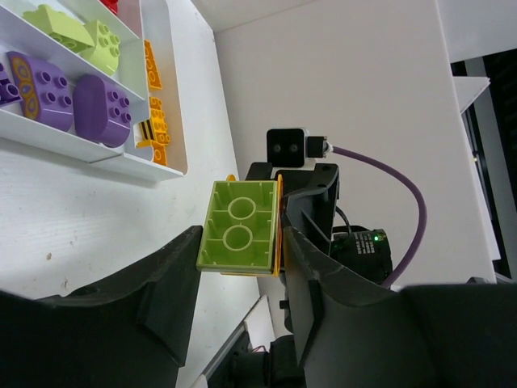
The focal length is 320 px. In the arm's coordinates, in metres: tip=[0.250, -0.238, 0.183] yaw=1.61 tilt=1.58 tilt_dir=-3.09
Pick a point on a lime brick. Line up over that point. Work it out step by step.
Lime brick: pixel (238, 226)
Spot straight below the gripper: (241, 234)
Gap right in the picture ≈ -0.001 m
Gap up in the picture ≈ 0.004 m
Picture right, in the arm's axes = (cos(yaw), sin(yaw)) = (cos(1.61), sin(1.61)) = (-0.039, 0.999)
Picture up, in the arm's axes = (-sin(yaw), cos(yaw)) = (-0.999, -0.039)
Move = gap right × picture right + gap up × picture up = -0.001 × (-0.039, 0.999) + 0.004 × (-0.999, -0.039) = (-0.004, -0.001) m
Goal = tip + move = (0.250, -0.238) + (-0.004, -0.001) = (0.246, -0.239) m
Distance to move = √((-0.004)² + (-0.001)²) = 0.004 m
Lined up before moving (within 0.02 m)? 0.004 < 0.02, so yes
